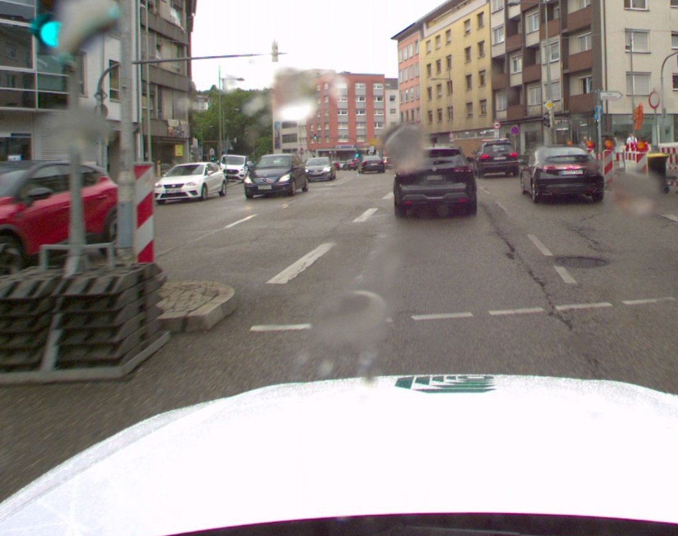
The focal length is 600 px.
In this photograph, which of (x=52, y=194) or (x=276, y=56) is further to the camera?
(x=276, y=56)

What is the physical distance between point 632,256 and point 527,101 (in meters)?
42.0

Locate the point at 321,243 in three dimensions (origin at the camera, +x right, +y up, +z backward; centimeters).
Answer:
(-20, 42, -1022)

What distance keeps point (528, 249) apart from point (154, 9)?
5.74 m

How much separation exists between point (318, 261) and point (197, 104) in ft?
9.52

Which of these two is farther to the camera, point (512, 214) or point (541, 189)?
point (541, 189)

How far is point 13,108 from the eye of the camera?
22475 millimetres

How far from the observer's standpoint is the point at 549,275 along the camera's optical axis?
6941 millimetres

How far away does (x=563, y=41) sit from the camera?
39621mm

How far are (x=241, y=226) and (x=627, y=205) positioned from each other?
8.73 metres

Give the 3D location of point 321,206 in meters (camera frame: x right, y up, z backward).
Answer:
(-0.36, 1.71, -17.23)

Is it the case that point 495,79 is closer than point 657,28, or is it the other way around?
point 657,28

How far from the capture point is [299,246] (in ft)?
32.7

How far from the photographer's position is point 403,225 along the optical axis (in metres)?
12.1

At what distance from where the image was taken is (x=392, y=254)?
350 inches

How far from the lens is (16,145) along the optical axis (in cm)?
2951

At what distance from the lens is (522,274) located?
7.04 m

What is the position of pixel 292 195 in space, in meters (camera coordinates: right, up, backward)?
(-1.55, 2.63, -22.58)

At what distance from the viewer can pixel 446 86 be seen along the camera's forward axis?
62644mm

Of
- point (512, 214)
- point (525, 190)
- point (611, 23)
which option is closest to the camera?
point (512, 214)

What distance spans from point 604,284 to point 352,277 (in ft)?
9.65

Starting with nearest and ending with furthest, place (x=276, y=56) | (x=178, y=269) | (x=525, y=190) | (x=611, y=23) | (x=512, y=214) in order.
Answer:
1. (x=178, y=269)
2. (x=512, y=214)
3. (x=525, y=190)
4. (x=276, y=56)
5. (x=611, y=23)

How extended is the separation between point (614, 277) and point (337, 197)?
14.2 meters
